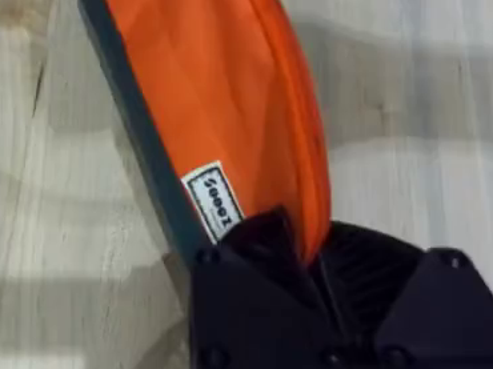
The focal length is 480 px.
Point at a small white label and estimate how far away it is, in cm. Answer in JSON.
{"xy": [212, 201], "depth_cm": 20.7}
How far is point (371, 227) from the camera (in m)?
0.289
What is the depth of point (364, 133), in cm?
30.7
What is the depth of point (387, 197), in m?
0.297
